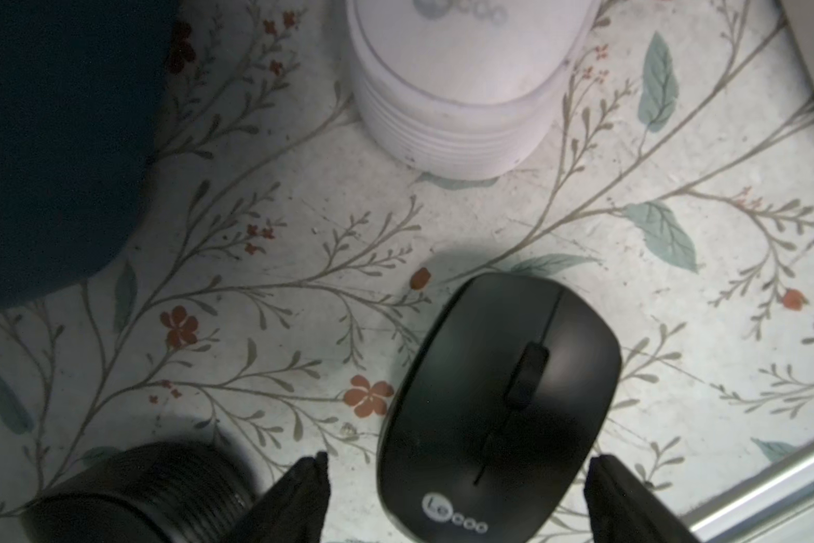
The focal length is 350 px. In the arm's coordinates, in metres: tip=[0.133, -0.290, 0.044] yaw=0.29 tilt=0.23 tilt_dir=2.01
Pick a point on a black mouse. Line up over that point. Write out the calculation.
Black mouse: at (500, 417)
Going straight down, the gripper lands at: (452, 467)
Gap right in the picture ~ 0.013 m
Gap up in the picture ~ 0.015 m
Picture right, in the arm's axes = (cos(yaw), sin(yaw)) = (cos(0.29), sin(0.29)) = (0.958, 0.286)
Picture up, in the arm's axes = (-sin(yaw), cos(yaw)) = (-0.286, 0.958)
Move = gap right * picture right + gap up * picture up = 0.013 * (0.958, 0.286) + 0.015 * (-0.286, 0.958) = (0.008, 0.018) m
Goal = tip + move = (0.133, -0.290) + (0.008, 0.018) = (0.141, -0.272) m
Distance to move = sqrt(0.008**2 + 0.018**2) = 0.01970 m
Lined up before moving (within 0.02 m)? 0.01970 < 0.02, so yes
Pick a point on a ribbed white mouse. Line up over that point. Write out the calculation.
Ribbed white mouse: at (467, 45)
Going straight down, the gripper lands at: (452, 467)
Gap right in the picture ~ 0.004 m
Gap up in the picture ~ 0.098 m
Picture right, in the arm's axes = (cos(yaw), sin(yaw)) = (cos(0.29), sin(0.29)) = (0.958, 0.286)
Picture up, in the arm's axes = (-sin(yaw), cos(yaw)) = (-0.286, 0.958)
Move = gap right * picture right + gap up * picture up = 0.004 * (0.958, 0.286) + 0.098 * (-0.286, 0.958) = (-0.024, 0.095) m
Goal = tip + move = (0.133, -0.290) + (-0.024, 0.095) = (0.109, -0.195) m
Distance to move = sqrt((-0.024)**2 + 0.095**2) = 0.098 m
Lined up before moving (within 0.02 m)? 0.098 >= 0.02, so no
